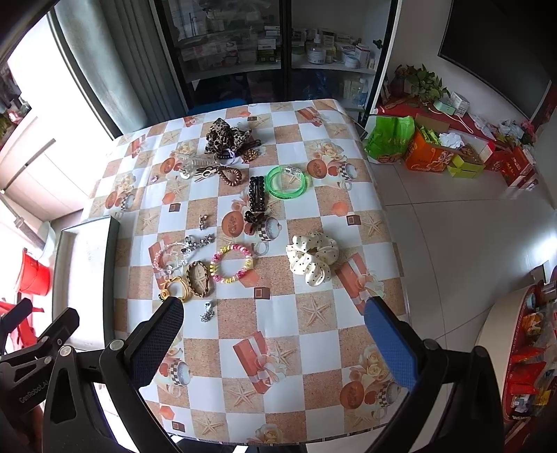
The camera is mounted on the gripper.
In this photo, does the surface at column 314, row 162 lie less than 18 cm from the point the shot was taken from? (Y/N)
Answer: N
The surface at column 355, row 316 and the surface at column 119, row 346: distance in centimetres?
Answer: 32.6 cm
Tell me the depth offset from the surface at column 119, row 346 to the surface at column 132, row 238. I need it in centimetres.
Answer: About 32.2 cm further away.
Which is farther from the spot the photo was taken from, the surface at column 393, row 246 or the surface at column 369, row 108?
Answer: The surface at column 369, row 108 sits farther back.
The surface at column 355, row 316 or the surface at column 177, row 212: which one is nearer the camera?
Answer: the surface at column 355, row 316
